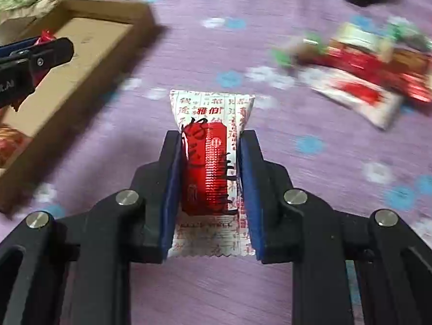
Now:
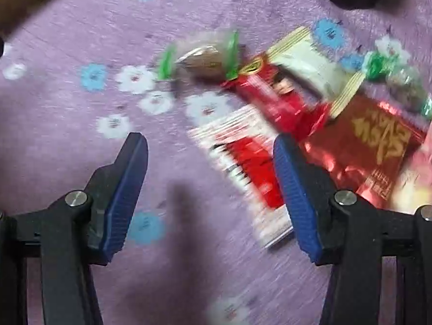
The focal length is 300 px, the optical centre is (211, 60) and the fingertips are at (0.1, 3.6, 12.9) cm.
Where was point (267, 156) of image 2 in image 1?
[359, 85]
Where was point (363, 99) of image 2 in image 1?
[394, 49]
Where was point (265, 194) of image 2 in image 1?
[368, 101]
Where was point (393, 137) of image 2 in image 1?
[418, 58]
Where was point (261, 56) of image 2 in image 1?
[332, 41]
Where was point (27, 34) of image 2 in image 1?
[151, 68]
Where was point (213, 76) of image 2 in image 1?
[310, 58]
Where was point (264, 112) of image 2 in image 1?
[346, 68]
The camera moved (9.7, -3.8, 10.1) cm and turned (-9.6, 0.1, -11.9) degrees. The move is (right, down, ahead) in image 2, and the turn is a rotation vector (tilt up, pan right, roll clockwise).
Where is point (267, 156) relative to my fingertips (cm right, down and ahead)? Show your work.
Match in image 1: (359, 85)
Lens distortion: noticeable, but triangulation still works here
Corrected for the turn = (359, 85) rotated by (9.6, -0.1, 11.9) degrees = (354, 65)
Parallax in y = 65 − 156 = -91 px
Pixels from centre = 65 − 60 = 5 px
Depth = (focal length × move down − pixels from centre × move ahead) / parallax = (300 × (-3.8) − 5 × 10.1) / (-91) = (-1140 − 50.5) / (-91) = -1190.5 / (-91) = 13.1 cm
Right of the camera ≈ 2.6 cm
Down from the camera ≈ 4.4 cm
From the fingertips = (right, down, depth) − fingertips = (2.6, 4.4, 13.1) − (0.1, 3.6, 12.9) = (2.5, 0.8, 0.2) cm
If I closed now, would that point be between the fingertips? maybe
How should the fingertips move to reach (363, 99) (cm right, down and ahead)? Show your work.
Match in image 1: (394, 49)
Lens distortion: noticeable, but triangulation still works here
Corrected for the turn = (394, 49) rotated by (9.6, -0.1, 11.9) degrees = (399, 37)
Parallax in y = 37 − 99 = -62 px
Pixels from centre = 37 − 60 = -23 px
Depth = (focal length × move down − pixels from centre × move ahead) / parallax = (300 × (-3.8) − (-23) × 10.1) / (-62) = (-1140 − (-232.3)) / (-62) = -907.7 / (-62) = 14.6 cm
Right of the camera ≈ 8.2 cm
Down from the camera ≈ 2.1 cm
From the fingertips = (right, down, depth) − fingertips = (8.2, 2.1, 14.6) − (0.1, 3.6, 12.9) = (8.1, -1.5, 1.7) cm
If I closed now, would that point be between the fingertips? no
